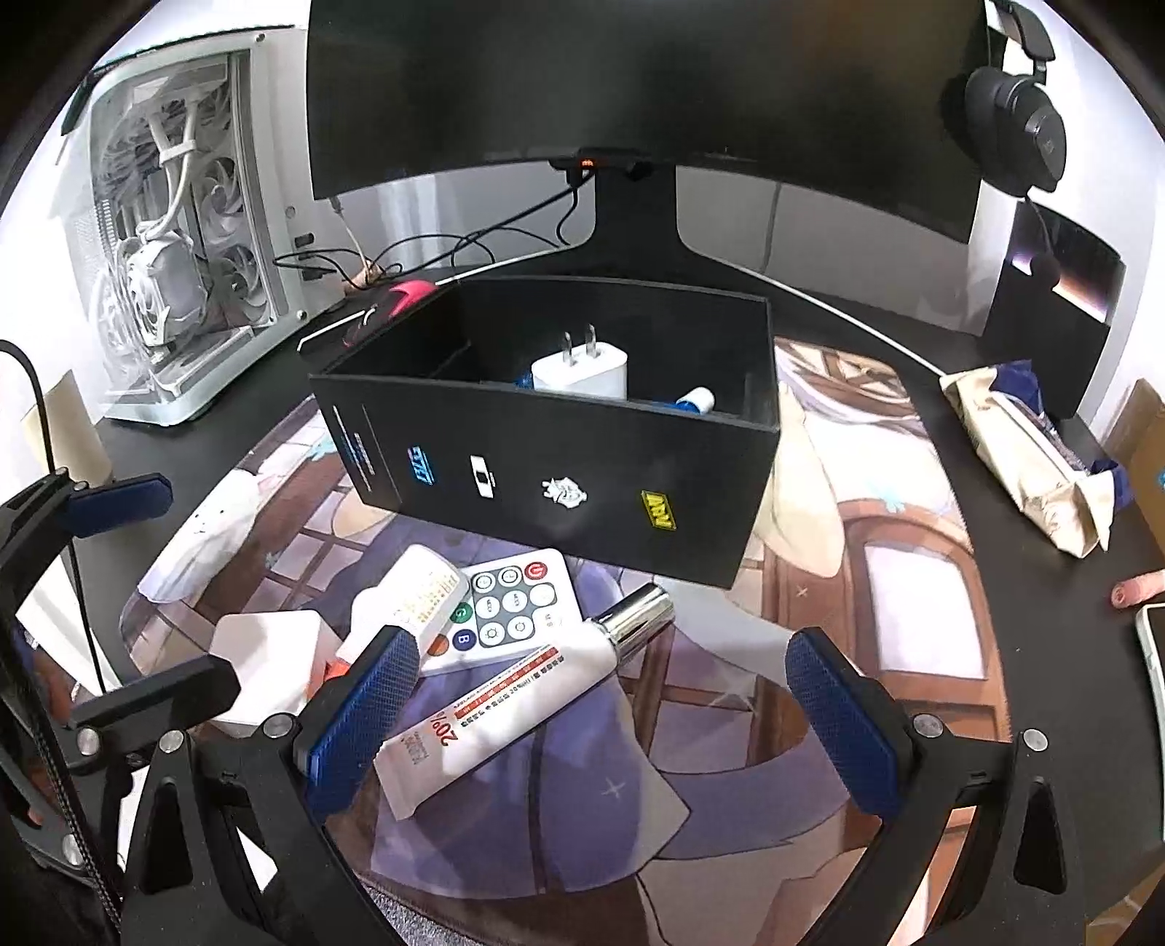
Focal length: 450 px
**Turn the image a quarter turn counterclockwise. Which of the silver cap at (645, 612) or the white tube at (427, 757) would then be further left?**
the silver cap

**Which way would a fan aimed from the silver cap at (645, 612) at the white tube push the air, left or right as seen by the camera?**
left

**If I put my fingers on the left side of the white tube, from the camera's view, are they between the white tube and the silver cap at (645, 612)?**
no

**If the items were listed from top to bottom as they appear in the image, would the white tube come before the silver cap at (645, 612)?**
no

